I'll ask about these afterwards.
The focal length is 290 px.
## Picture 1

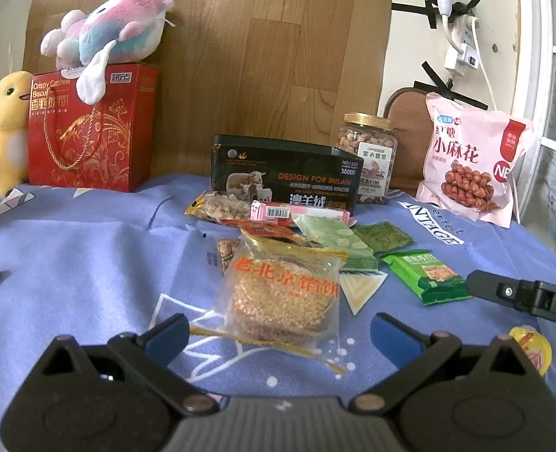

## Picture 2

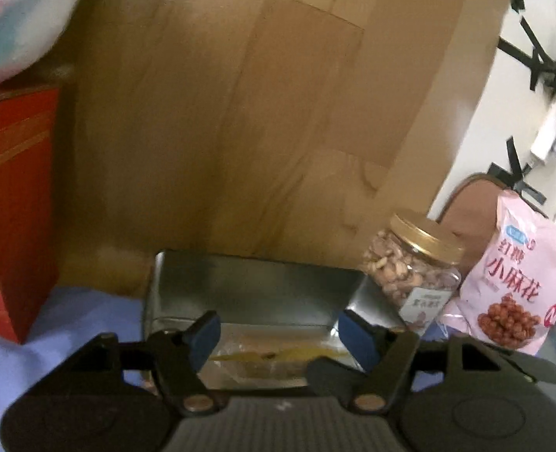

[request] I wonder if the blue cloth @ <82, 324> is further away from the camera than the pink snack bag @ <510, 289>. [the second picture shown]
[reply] Nope.
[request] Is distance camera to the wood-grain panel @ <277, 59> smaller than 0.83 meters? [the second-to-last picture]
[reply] Yep.
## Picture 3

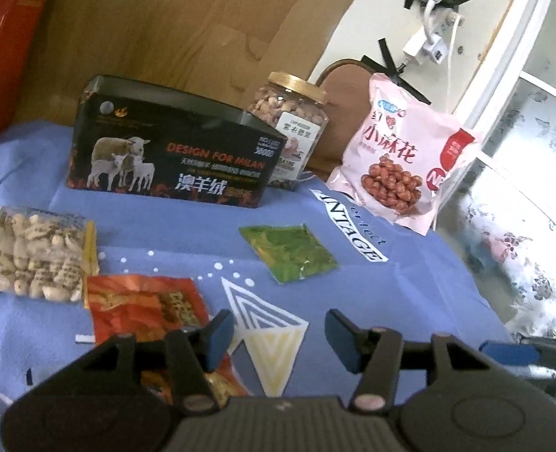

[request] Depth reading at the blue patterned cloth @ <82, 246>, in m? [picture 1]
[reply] ~0.239 meters.
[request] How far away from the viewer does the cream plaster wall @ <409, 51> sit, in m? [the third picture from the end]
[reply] ~0.472 meters.
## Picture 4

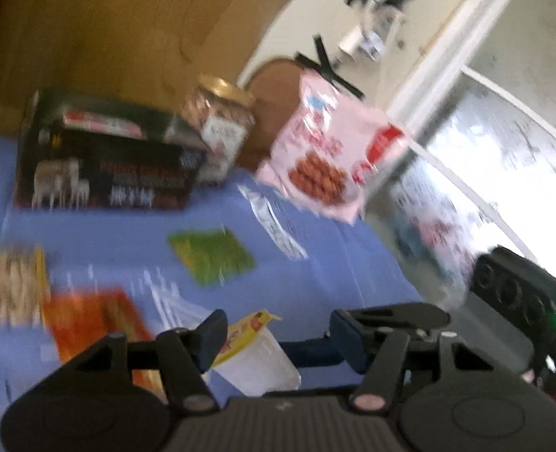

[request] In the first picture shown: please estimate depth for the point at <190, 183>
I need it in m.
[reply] ~0.436 meters.
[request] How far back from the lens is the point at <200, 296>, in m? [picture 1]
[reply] ~0.206 meters.
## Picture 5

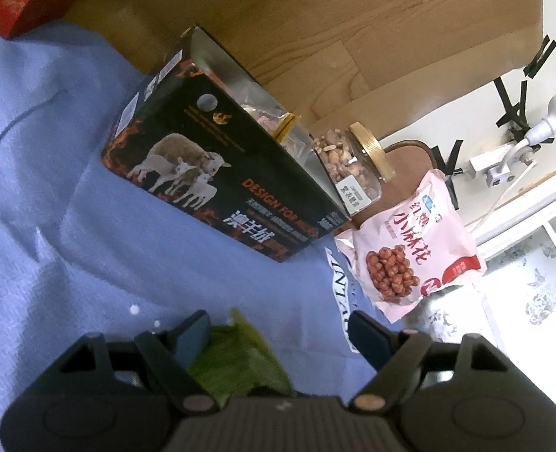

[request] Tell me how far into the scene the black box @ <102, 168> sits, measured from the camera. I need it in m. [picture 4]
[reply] ~0.230 meters.
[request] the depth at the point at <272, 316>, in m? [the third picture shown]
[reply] ~0.189 meters.
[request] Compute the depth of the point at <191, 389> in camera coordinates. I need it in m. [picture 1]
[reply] ~0.061 meters.
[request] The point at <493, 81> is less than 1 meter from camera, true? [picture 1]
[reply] Yep.
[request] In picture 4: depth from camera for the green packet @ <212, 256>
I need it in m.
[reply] ~0.285 meters.
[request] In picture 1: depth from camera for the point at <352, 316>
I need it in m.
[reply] ~0.206 meters.
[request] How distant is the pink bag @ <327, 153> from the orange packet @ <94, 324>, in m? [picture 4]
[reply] ~0.447 meters.
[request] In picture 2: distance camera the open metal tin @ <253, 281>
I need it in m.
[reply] ~0.251 meters.
